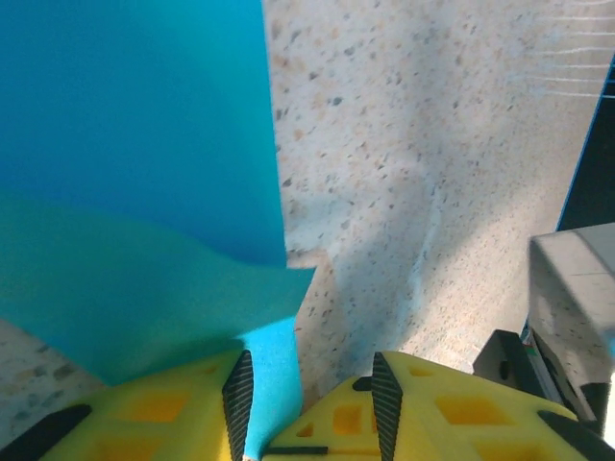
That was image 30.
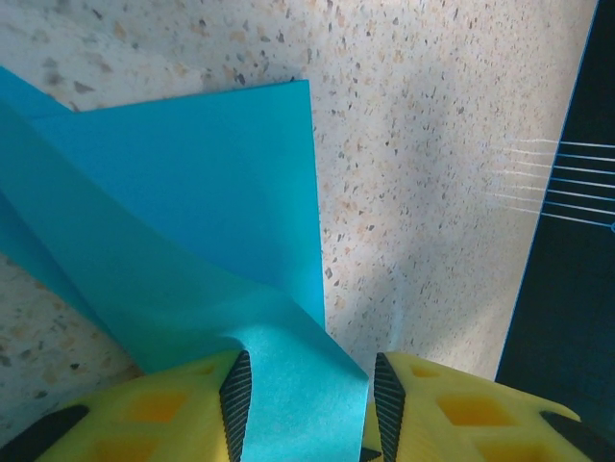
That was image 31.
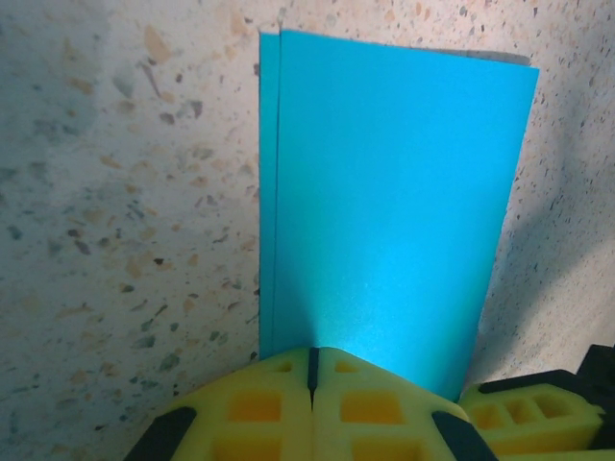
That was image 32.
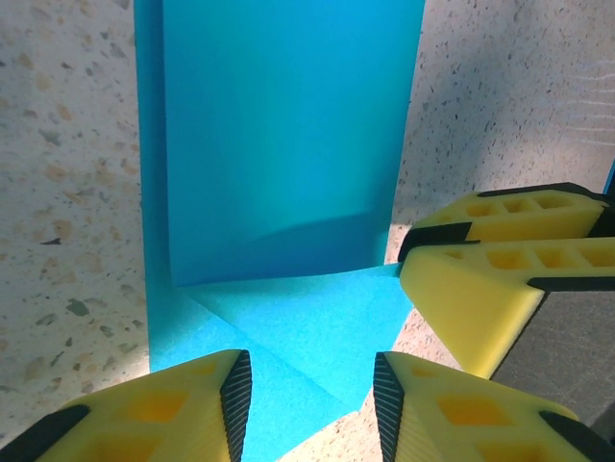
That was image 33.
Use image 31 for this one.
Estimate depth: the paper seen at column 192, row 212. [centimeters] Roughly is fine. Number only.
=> 8
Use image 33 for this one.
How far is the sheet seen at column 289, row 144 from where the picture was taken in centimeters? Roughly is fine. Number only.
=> 11
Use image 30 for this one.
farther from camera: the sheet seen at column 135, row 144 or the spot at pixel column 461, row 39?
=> spot at pixel column 461, row 39
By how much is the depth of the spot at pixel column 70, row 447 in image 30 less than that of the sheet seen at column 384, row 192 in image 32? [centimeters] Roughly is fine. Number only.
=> 4
